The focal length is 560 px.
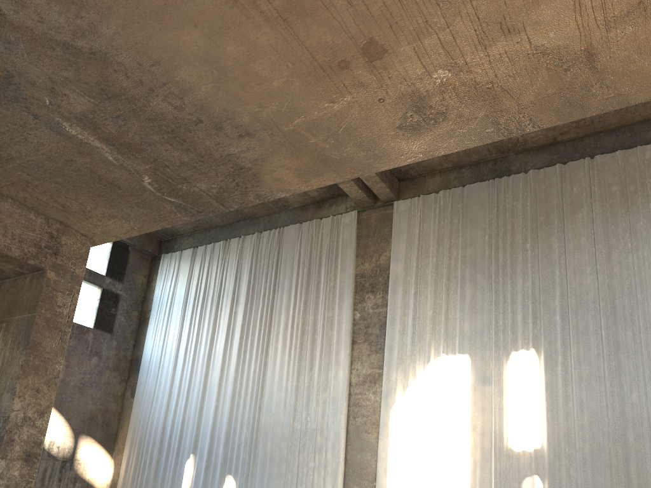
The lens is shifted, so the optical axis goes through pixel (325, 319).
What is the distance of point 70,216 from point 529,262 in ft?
30.6

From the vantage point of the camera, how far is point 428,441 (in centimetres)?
1207

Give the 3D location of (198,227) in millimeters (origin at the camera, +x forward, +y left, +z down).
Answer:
(18453, 4210, -3052)

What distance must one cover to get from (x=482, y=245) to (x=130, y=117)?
32.3 ft

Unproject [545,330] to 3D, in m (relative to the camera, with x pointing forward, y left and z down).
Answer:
(11.43, -4.51, 0.23)

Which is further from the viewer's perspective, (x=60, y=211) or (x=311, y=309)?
(x=311, y=309)

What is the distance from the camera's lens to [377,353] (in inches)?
535

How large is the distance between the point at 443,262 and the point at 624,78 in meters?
9.70

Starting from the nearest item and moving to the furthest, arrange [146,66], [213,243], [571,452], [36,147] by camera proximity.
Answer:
1. [146,66]
2. [36,147]
3. [571,452]
4. [213,243]

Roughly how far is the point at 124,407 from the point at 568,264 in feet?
45.0

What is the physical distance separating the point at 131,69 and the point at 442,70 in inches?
84.5

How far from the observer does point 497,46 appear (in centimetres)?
346

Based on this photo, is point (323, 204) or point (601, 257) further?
point (323, 204)

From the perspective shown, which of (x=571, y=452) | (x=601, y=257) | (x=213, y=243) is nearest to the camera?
(x=571, y=452)

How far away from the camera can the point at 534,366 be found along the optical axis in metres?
11.3

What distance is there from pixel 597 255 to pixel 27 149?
10.4 m

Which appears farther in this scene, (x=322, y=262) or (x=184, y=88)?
(x=322, y=262)

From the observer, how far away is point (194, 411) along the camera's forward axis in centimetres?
1603

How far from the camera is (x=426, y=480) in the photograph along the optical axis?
1182 centimetres

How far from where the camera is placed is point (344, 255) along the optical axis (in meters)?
14.9

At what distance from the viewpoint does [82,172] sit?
5.29 meters

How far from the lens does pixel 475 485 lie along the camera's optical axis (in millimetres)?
11280

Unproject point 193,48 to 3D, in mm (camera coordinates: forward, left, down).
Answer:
(3692, 872, -1791)
